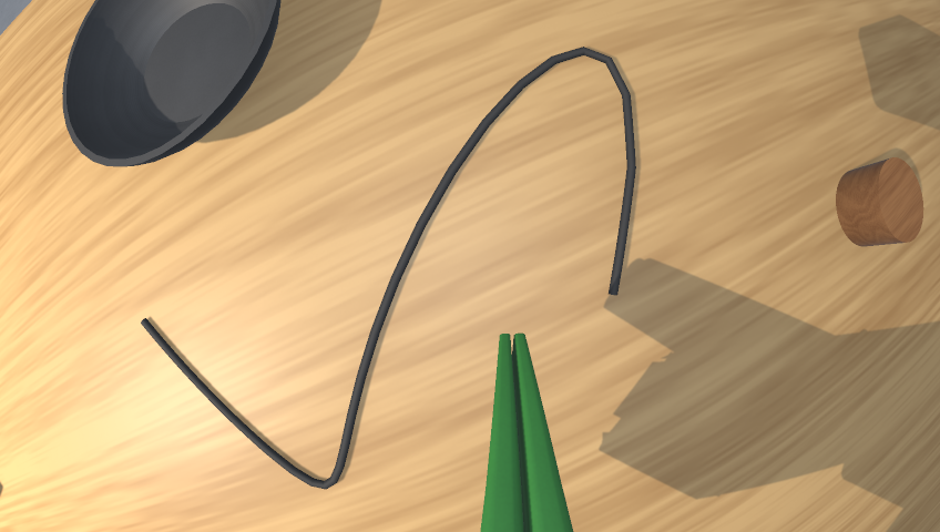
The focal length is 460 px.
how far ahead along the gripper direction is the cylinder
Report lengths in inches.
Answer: 1.6
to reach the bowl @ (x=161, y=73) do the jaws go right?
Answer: no
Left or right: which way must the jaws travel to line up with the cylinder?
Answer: right
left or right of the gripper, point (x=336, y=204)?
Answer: left
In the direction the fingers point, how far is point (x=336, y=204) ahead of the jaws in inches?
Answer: 2.6
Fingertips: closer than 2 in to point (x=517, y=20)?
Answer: no
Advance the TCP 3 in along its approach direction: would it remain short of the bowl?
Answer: yes
